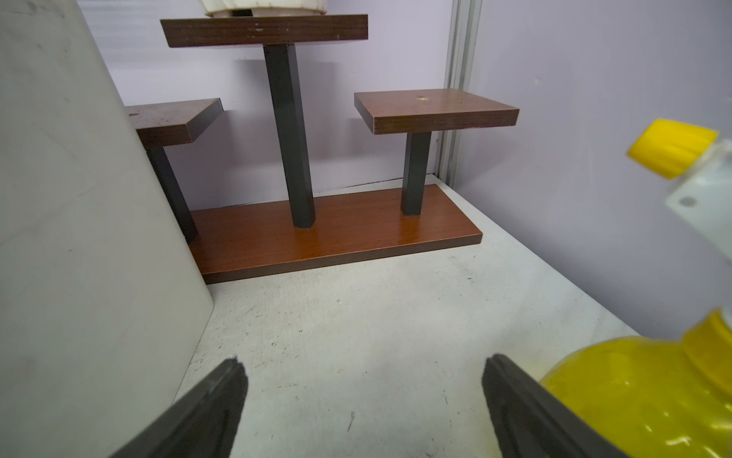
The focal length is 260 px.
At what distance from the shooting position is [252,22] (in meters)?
0.19

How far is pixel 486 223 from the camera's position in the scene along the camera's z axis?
39.2cm

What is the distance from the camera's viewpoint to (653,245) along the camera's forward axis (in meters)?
0.24

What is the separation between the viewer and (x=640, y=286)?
0.25 meters

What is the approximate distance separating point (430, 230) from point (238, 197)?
31.4cm

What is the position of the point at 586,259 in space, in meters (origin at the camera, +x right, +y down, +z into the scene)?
(0.259, 0.038, 0.294)

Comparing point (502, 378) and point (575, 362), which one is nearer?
point (502, 378)

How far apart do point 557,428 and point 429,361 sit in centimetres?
17.4

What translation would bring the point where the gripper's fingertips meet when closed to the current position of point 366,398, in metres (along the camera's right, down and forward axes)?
(0.004, 0.076, 0.104)

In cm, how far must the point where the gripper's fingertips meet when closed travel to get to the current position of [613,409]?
10.5

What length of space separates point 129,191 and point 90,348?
0.09 meters

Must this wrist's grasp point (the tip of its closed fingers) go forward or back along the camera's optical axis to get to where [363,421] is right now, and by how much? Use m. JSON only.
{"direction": "forward", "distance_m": 0.091}

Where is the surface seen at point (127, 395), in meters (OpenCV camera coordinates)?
(-0.146, 0.100, 0.159)

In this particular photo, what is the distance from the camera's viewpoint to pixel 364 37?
21.0 cm

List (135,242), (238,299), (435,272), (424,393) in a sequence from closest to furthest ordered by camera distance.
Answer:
(135,242) < (424,393) < (238,299) < (435,272)

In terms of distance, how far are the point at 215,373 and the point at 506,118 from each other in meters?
0.30

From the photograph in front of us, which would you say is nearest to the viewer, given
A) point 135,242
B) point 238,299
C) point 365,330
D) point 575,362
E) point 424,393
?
point 575,362

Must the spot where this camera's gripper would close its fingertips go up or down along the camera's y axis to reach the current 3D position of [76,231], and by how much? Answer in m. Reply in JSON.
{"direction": "up", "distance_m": 0.047}

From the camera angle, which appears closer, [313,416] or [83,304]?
[83,304]

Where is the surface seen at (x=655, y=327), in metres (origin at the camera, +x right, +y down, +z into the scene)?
(0.281, 0.092, 0.244)

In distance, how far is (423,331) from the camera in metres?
0.25

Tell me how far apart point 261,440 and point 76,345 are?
122 mm

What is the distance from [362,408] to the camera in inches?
7.63

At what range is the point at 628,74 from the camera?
23.4 centimetres

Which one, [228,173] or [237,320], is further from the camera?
[228,173]

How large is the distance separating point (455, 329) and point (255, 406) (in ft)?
0.60

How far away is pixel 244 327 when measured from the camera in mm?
252
